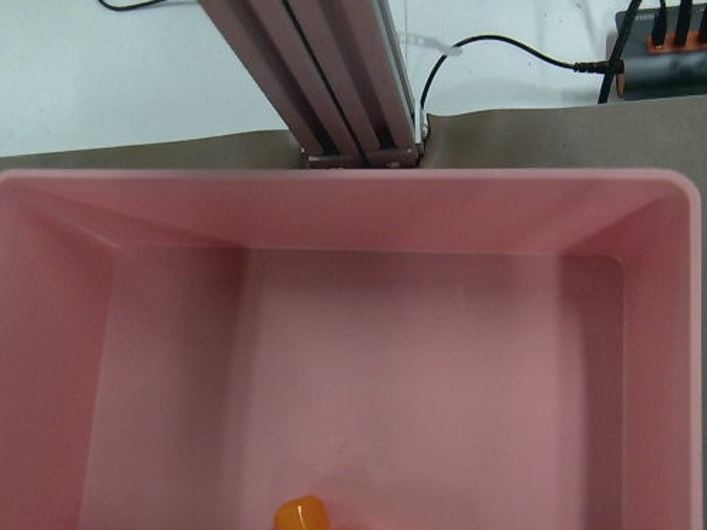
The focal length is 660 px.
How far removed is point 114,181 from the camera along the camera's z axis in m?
0.317

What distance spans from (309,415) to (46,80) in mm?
419

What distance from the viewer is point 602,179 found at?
0.262 meters

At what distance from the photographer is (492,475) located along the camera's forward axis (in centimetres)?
34.0

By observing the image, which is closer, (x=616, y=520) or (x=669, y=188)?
(x=669, y=188)

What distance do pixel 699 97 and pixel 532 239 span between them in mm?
130

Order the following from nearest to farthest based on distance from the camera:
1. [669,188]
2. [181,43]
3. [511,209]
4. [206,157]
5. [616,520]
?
[669,188] → [511,209] → [616,520] → [206,157] → [181,43]

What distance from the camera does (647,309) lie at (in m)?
0.302

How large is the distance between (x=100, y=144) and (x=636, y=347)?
0.457 metres

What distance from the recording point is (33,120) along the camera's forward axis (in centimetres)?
59.1

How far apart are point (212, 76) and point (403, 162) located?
0.834ft

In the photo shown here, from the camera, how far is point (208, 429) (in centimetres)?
37.8

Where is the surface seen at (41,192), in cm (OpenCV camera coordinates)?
(-15.7, -3.6, 34.0)

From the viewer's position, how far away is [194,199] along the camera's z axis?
12.94 inches

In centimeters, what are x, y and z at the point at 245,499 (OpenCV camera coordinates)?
(-6.0, 13.1, 36.5)

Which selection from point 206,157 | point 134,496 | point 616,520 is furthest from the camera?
point 206,157

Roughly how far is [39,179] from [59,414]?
0.132 meters

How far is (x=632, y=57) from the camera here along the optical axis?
453mm

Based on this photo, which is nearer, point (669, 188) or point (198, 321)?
point (669, 188)

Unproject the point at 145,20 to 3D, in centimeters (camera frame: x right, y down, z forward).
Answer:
(-18.1, -21.4, 58.9)

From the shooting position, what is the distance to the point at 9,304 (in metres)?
0.336

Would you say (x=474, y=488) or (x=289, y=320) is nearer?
(x=474, y=488)

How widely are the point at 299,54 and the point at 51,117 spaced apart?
0.399 metres
